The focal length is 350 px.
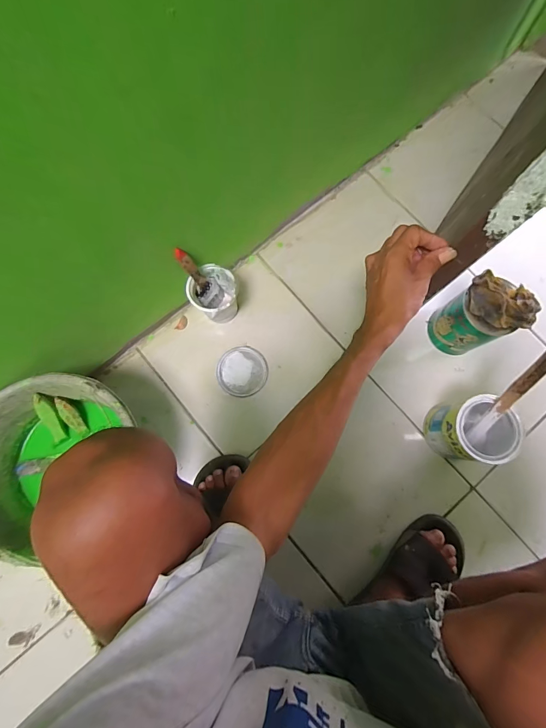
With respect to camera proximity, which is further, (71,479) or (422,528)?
(422,528)

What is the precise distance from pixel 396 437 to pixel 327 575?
27.4 cm

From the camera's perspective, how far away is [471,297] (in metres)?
0.57

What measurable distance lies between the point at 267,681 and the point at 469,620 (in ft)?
0.59

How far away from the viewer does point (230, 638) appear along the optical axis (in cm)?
25.5

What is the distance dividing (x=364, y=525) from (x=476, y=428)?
257mm

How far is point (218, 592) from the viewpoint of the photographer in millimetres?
258

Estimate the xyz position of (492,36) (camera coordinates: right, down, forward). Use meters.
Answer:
(0.463, -0.692, 0.748)

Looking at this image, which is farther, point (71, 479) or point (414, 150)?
point (414, 150)

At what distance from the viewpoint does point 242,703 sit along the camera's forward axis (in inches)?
10.24

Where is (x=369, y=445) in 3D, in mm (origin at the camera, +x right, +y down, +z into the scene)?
(181, 152, 663)

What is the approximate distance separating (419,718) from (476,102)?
108.2 centimetres

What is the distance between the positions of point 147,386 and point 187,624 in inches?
19.20

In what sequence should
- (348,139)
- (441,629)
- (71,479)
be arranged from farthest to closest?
(348,139) → (441,629) → (71,479)

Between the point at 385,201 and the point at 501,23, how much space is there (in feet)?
1.41

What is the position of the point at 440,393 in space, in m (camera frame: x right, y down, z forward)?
(0.320, 0.057, 0.679)

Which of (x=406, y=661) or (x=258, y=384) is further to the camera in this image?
(x=258, y=384)

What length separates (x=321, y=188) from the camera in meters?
0.75

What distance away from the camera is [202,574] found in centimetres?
26.1

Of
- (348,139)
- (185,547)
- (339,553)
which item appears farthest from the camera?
(348,139)

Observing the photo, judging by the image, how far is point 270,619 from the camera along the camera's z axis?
0.41 meters

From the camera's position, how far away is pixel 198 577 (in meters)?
0.26

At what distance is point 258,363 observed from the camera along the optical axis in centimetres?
68.1
